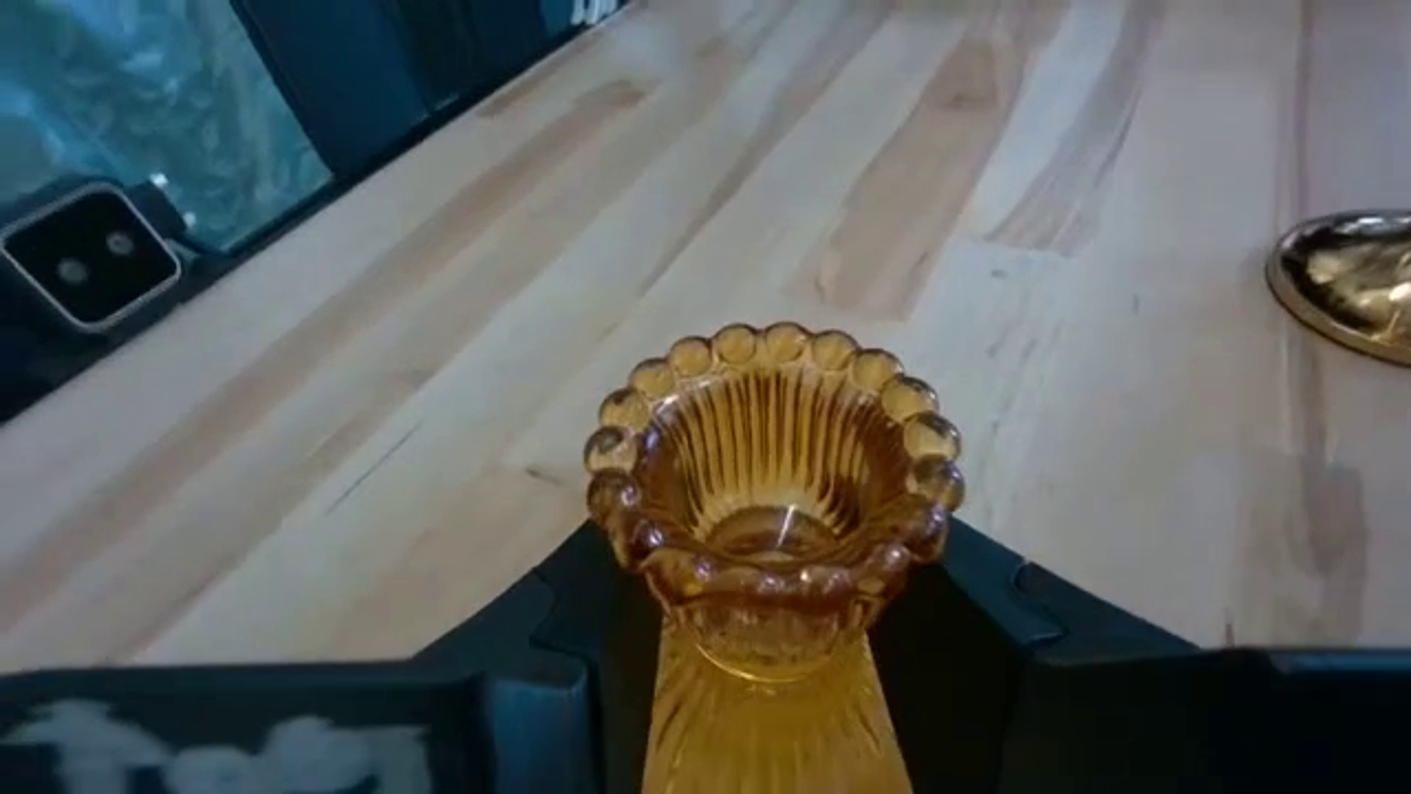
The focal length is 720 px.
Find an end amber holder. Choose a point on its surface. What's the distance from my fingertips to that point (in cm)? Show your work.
Where the fingertips would meet: pixel (772, 515), depth ~ 10.9 cm
End amber holder: pixel (777, 492), depth ~ 9.7 cm
Forward = object depth - fingertip depth = 9.7 - 10.9 = -1.2 cm
Right of the fingertips ~ 0.0 cm
Down from the fingertips ~ -0.5 cm
Straight-line distance = sqrt(forward**2 + right**2 + down**2) = sqrt((-1.2)**2 + 0.0**2 + (-0.5)**2) = 1.3 cm
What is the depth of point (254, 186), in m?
0.324
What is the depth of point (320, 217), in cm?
32.7
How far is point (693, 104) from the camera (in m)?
0.352
